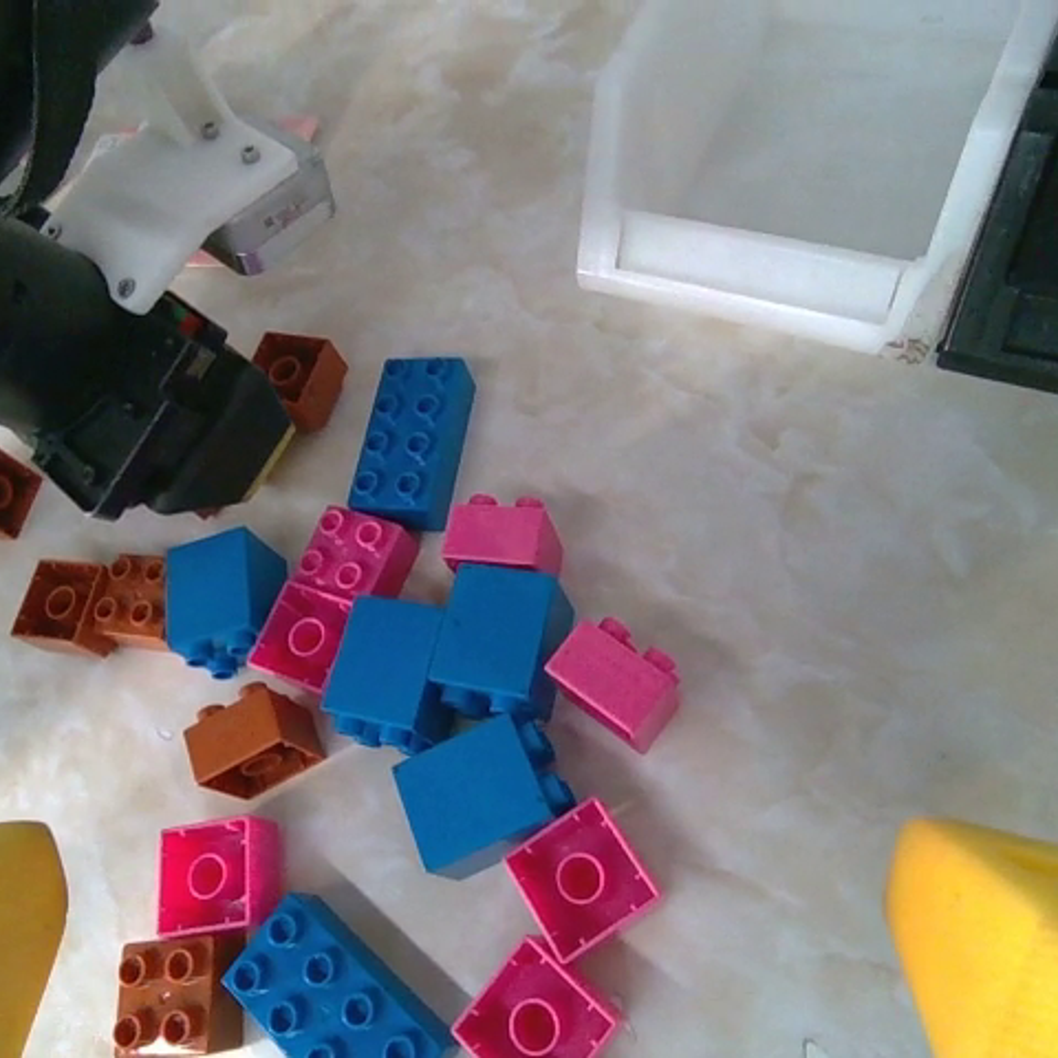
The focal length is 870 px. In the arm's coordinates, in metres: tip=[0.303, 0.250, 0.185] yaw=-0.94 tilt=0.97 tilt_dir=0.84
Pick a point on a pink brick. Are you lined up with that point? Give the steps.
Pink brick: pixel (587, 887)
Where the gripper would land if it went straight down: (657, 941)
Gap right in the picture ≈ -0.016 m
Gap up in the picture ≈ 0.013 m
Picture right, in the arm's axes = (cos(yaw), sin(yaw)) = (cos(-0.94), sin(-0.94)) = (0.590, -0.808)
Picture up, in the arm's axes = (-sin(yaw), cos(yaw)) = (0.808, 0.590)
Move = gap right × picture right + gap up × picture up = -0.016 × (0.590, -0.808) + 0.013 × (0.808, 0.590) = (0.001, 0.021) m
Goal = tip + move = (0.303, 0.250) + (0.001, 0.021) = (0.304, 0.271) m
Distance to move = √(0.001² + 0.021²) = 0.021 m
Lined up (within 0.02 m)? 0.021 ≥ 0.02, so no
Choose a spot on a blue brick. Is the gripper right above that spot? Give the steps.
Blue brick: pixel (411, 457)
Where the gripper would land if it went straight down: (657, 941)
Gap right in the picture ≈ -0.067 m
Gap up in the picture ≈ 0.156 m
Picture right, in the arm's axes = (cos(yaw), sin(yaw)) = (cos(-0.94), sin(-0.94)) = (0.590, -0.808)
Picture up, in the arm's axes = (-sin(yaw), cos(yaw)) = (0.808, 0.590)
Move = gap right × picture right + gap up × picture up = -0.067 × (0.590, -0.808) + 0.156 × (0.808, 0.590) = (0.087, 0.146) m
Goal = tip + move = (0.303, 0.250) + (0.087, 0.146) = (0.390, 0.396) m
Distance to move = √(0.087² + 0.146²) = 0.170 m
Lined up (within 0.02 m)? 0.170 ≥ 0.02, so no
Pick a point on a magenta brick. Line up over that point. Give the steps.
Magenta brick: pixel (627, 688)
Where the gripper would land if it went straight down: (657, 941)
Gap right in the picture ≈ 0.002 m
Gap up in the picture ≈ 0.063 m
Picture right, in the arm's axes = (cos(yaw), sin(yaw)) = (cos(-0.94), sin(-0.94)) = (0.590, -0.808)
Picture up, in the arm's axes = (-sin(yaw), cos(yaw)) = (0.808, 0.590)
Move = gap right × picture right + gap up × picture up = 0.002 × (0.590, -0.808) + 0.063 × (0.808, 0.590) = (0.052, 0.036) m
Goal = tip + move = (0.303, 0.250) + (0.052, 0.036) = (0.355, 0.286) m
Distance to move = √(0.052² + 0.036²) = 0.063 m
Lined up before moving (within 0.02 m)? 0.063 ≥ 0.02, so no
